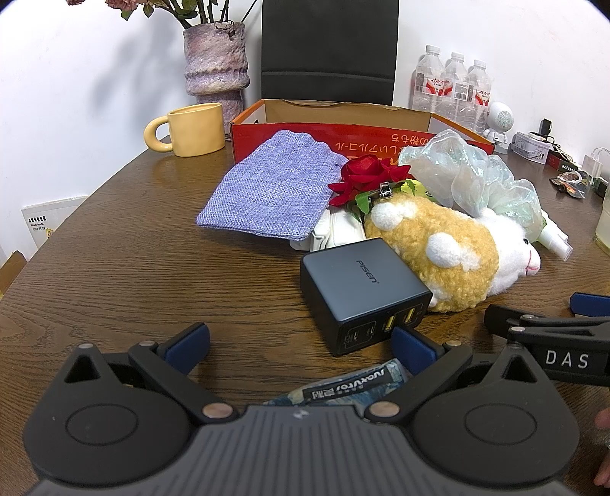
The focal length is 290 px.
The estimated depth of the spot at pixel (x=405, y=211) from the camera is 173 mm.
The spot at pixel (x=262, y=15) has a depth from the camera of 371 mm.
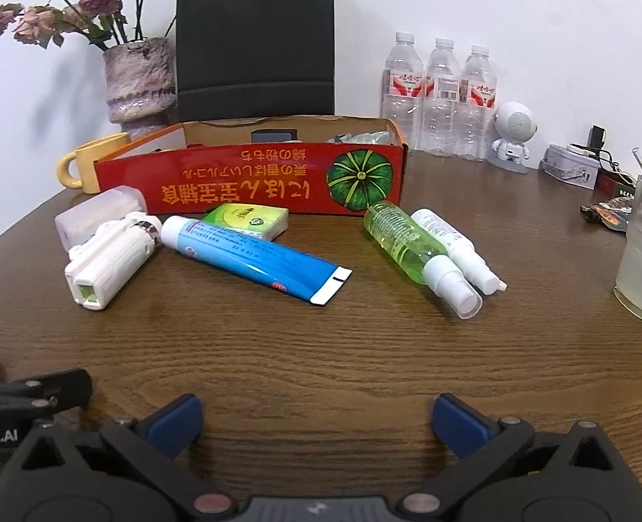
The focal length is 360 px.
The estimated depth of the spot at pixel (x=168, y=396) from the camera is 152 mm.
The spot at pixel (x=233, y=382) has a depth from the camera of 162 mm.
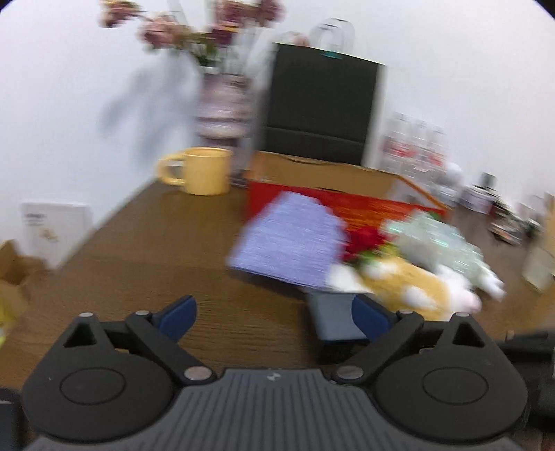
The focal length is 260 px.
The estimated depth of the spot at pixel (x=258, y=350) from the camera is 190 mm.
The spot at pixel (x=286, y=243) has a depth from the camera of 263 mm.
